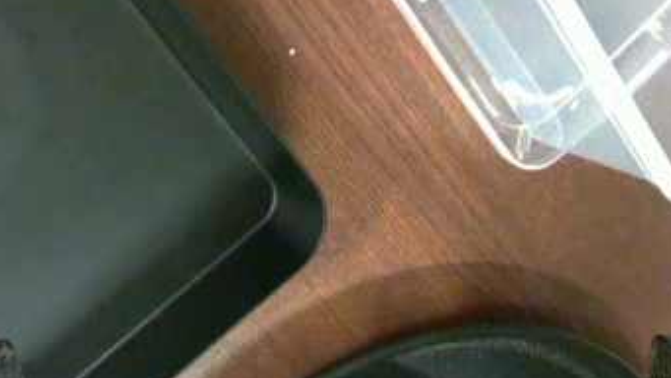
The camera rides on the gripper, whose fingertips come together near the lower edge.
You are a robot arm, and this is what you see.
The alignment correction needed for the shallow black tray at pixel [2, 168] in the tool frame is 13.0cm to the left and 4.4cm down.
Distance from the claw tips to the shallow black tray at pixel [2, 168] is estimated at 20.2cm.
